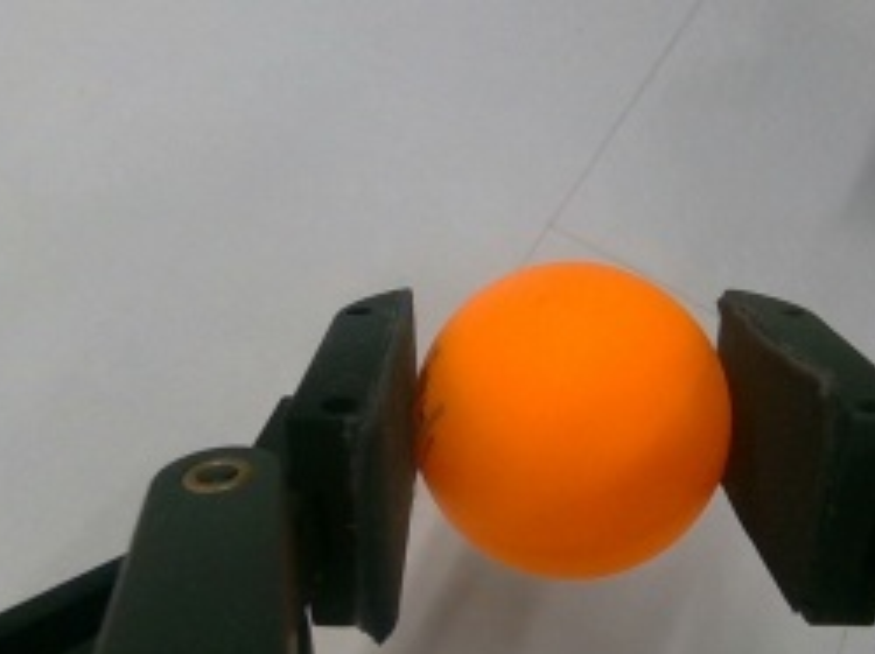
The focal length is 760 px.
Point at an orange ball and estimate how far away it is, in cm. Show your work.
Pixel: (572, 410)
Edge pixels: (418, 421), (729, 421)
Size in the image = 729 - 418 = 311 px
Physical size ~ 3.3 cm
Depth = focal length * physical size / size in the image = 760 * 3.3 / 311 = 8.1 cm
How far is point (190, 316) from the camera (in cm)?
15.3
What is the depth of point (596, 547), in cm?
7.7
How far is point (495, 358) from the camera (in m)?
0.08
